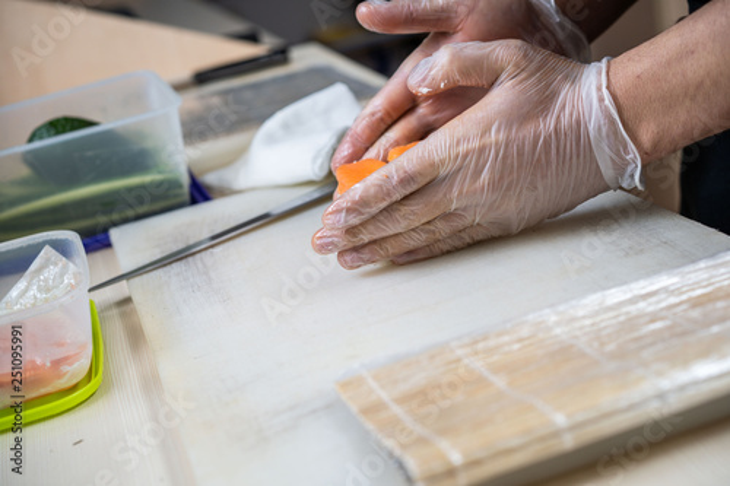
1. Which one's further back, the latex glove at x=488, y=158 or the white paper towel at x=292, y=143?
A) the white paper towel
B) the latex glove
A) the white paper towel
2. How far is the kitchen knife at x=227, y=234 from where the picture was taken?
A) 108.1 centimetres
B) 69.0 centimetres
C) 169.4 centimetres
B) 69.0 centimetres
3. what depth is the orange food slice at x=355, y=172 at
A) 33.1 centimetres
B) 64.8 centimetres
B) 64.8 centimetres
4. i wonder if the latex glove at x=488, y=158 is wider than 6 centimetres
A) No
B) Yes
B) Yes
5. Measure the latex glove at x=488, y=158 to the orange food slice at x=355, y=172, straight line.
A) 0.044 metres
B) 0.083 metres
B) 0.083 metres
